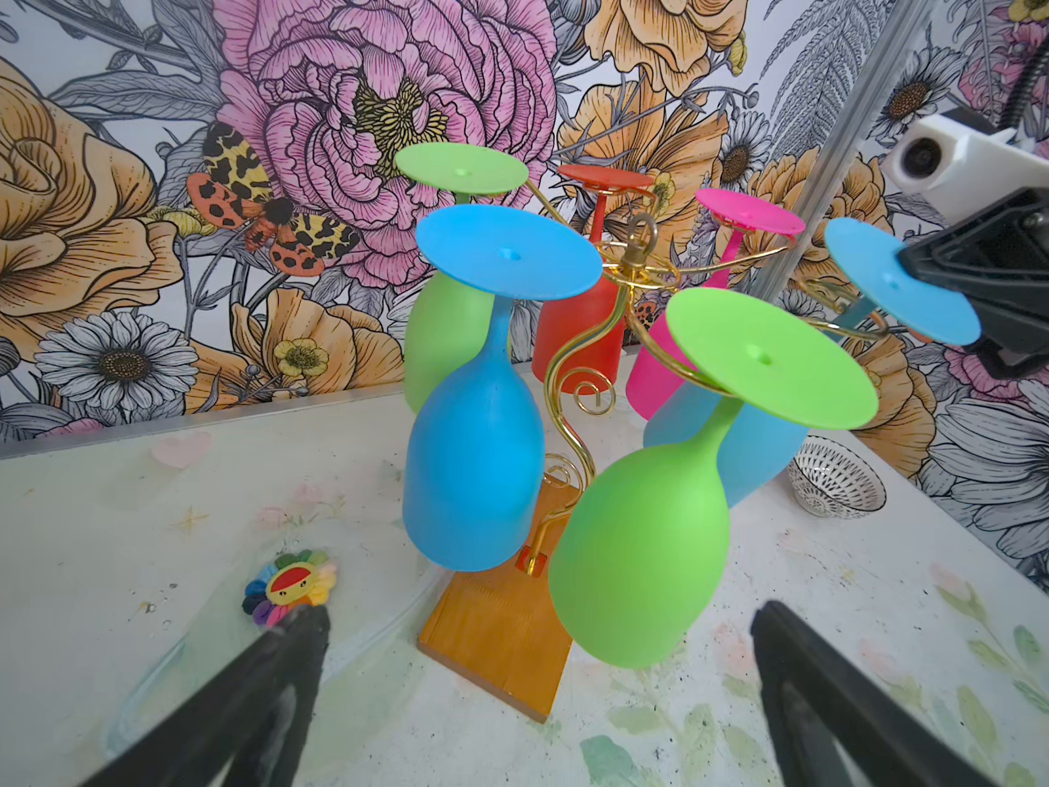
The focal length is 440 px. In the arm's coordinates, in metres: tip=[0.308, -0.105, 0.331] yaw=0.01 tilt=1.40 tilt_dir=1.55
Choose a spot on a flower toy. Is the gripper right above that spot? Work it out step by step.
Flower toy: pixel (292, 585)
Going straight down, the gripper lands: below the picture
Offset right in the picture ≈ -0.161 m
Offset up in the picture ≈ 0.164 m
Picture right, in the arm's axes = (cos(yaw), sin(yaw)) = (cos(0.01), sin(0.01)) = (1.000, 0.010)
Picture up, in the arm's axes = (-sin(yaw), cos(yaw)) = (-0.010, 1.000)
Move = offset right × picture right + offset up × picture up = -0.161 × (1.000, 0.010) + 0.164 × (-0.010, 1.000) = (-0.163, 0.162) m
Target = tip + move = (0.308, -0.105) + (-0.163, 0.162) = (0.145, 0.057) m
Length of the move = √((-0.163)² + 0.162²) = 0.230 m
Lined up (within 0.02 m)? 0.230 ≥ 0.02, so no
